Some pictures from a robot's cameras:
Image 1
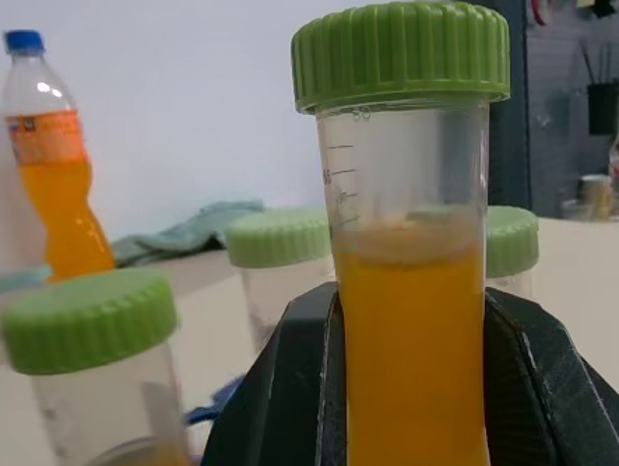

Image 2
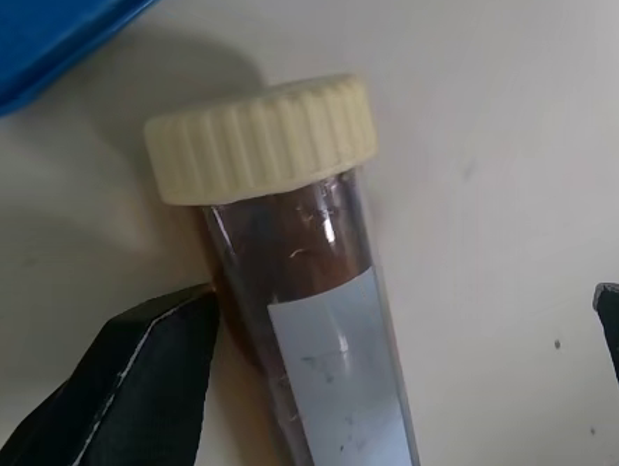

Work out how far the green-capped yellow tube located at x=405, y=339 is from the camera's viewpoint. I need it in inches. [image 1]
3.2 in
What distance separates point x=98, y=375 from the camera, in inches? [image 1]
4.7 in
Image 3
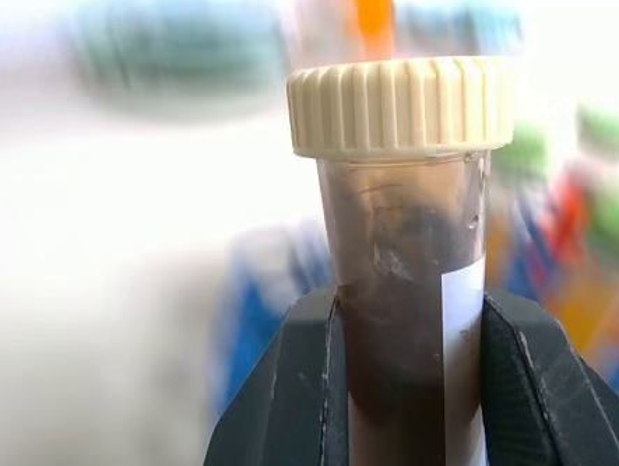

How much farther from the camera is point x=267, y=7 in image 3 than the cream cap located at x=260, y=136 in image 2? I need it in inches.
22.7 in
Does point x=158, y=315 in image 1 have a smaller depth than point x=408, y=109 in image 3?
No
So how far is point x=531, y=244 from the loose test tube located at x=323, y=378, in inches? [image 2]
3.4 in
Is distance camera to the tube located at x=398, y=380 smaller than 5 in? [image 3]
Yes
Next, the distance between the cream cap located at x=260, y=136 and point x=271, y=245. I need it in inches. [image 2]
0.7 in
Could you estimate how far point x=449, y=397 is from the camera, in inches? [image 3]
3.3 in
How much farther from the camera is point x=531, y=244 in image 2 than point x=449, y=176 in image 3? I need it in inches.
2.9 in
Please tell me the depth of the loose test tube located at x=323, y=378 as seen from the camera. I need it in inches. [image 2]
3.6 in
